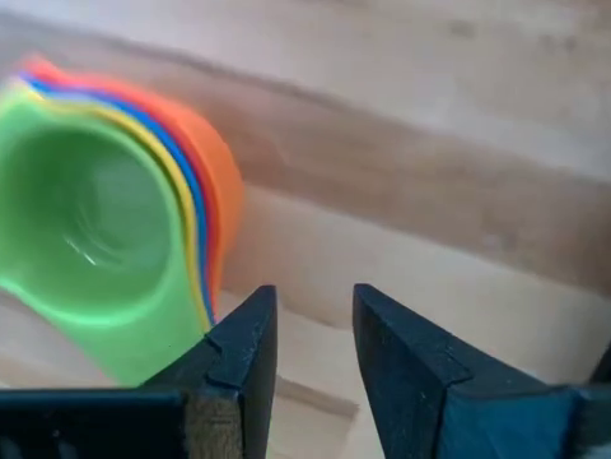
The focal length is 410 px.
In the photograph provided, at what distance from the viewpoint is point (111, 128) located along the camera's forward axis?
0.373 ft

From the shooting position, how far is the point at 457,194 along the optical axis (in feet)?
0.577

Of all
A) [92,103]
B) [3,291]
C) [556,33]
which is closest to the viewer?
[92,103]

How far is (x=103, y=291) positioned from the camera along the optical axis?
0.455 feet

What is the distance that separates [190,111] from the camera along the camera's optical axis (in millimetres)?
172

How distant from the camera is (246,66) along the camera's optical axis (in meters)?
0.168

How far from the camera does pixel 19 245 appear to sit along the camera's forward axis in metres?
0.129

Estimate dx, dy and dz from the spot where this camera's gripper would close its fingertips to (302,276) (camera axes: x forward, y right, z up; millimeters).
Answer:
(81, -5, -3)

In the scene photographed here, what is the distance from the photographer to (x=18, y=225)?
5.06 inches

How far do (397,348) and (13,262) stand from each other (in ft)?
0.406

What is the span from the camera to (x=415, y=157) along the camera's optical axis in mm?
173

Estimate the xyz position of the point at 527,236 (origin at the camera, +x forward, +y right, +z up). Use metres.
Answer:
(0.178, 0.093, -0.003)

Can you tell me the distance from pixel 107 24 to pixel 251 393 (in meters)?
0.170

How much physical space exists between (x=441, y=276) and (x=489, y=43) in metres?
0.095

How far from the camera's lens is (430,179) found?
0.175 metres

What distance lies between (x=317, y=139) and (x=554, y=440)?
0.482 feet

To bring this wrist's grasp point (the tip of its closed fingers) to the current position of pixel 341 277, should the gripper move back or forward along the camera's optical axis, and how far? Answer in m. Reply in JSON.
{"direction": "forward", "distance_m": 0.080}

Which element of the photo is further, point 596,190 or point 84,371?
point 84,371

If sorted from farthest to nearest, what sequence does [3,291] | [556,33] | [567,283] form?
[3,291] → [567,283] → [556,33]

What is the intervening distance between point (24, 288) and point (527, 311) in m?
0.199

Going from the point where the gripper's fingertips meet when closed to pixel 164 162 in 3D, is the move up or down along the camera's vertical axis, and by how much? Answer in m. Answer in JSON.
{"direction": "up", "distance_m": 0.038}

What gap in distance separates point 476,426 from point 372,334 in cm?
3.8

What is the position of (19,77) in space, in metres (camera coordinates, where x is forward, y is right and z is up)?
(0.176, -0.128, 0.068)

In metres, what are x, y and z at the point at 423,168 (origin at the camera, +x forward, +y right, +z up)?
(0.174, 0.048, 0.025)

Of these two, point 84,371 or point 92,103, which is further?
point 84,371

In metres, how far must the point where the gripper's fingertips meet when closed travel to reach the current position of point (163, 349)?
0.056

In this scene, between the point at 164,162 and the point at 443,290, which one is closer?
the point at 164,162
